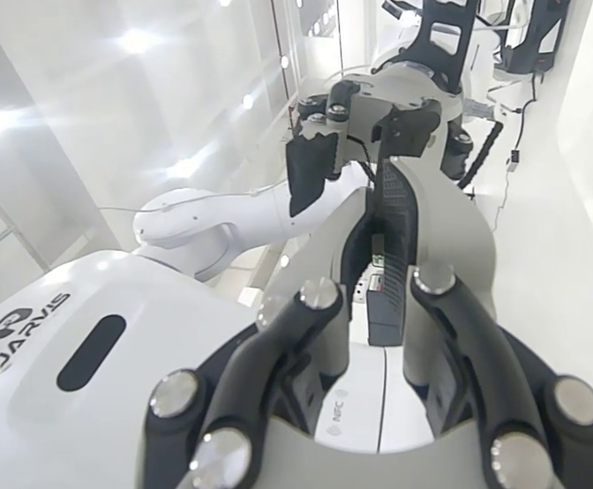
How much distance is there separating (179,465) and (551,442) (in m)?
0.059

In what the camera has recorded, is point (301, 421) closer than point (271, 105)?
Yes

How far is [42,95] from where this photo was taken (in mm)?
4036

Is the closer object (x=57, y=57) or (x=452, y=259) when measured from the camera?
(x=452, y=259)

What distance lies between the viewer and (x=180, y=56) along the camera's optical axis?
5.044m

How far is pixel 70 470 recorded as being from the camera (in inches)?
15.01

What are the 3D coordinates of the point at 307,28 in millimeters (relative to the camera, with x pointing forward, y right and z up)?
(6548, 207, 3831)

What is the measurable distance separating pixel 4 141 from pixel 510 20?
4.479 m

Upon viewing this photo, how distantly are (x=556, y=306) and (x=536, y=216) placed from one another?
0.775 metres

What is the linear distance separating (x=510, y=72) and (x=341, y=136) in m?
2.952

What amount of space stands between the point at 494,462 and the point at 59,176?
5.121 meters

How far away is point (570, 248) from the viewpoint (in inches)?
78.70

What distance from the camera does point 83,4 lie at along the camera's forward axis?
4091 millimetres

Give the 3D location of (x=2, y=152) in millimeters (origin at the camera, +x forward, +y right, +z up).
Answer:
(4088, -2575, 895)

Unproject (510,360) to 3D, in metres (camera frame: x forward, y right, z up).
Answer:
(0.069, 0.039, -0.021)

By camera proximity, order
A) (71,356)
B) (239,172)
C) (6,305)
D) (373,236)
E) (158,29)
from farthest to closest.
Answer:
(239,172)
(158,29)
(6,305)
(71,356)
(373,236)

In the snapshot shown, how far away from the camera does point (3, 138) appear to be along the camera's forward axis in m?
4.081

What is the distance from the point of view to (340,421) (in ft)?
1.254

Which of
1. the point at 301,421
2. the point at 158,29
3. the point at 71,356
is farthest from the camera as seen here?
the point at 158,29

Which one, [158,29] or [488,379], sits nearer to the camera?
[488,379]

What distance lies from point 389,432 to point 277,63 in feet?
23.198

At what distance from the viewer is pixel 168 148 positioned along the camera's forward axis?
208.27 inches

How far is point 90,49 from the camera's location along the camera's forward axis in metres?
4.250
